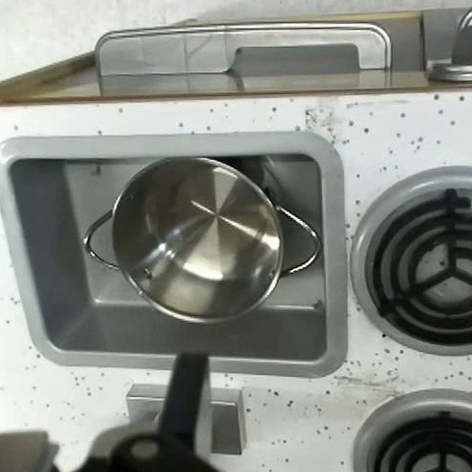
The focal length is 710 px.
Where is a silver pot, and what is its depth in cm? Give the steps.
Location: (197, 239)
Endpoints: (112, 239), (282, 239)
Size in the image = 282 − 112 = 170 px
Physical size ≈ 13.0 cm
Distance from the camera = focal length × physical size ÷ size in the image = 710 × 13.0 ÷ 170 = 54.3 cm
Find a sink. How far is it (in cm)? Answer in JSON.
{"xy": [118, 337], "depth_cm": 57.0}
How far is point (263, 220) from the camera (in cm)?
50.0
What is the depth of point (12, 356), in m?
0.586
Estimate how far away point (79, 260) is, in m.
0.569
